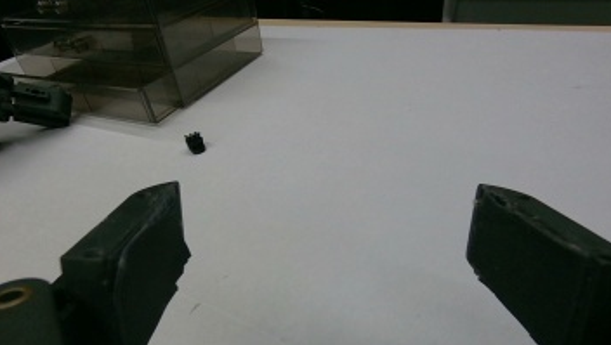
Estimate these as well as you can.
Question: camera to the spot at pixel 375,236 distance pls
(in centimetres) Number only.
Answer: 18.3

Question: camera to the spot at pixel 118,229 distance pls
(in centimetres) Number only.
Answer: 6.8

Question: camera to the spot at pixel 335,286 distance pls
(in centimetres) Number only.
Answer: 16.2

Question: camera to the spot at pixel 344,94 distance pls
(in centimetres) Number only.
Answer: 31.1

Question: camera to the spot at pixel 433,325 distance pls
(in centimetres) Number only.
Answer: 14.4

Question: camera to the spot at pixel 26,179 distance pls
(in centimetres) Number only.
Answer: 25.8

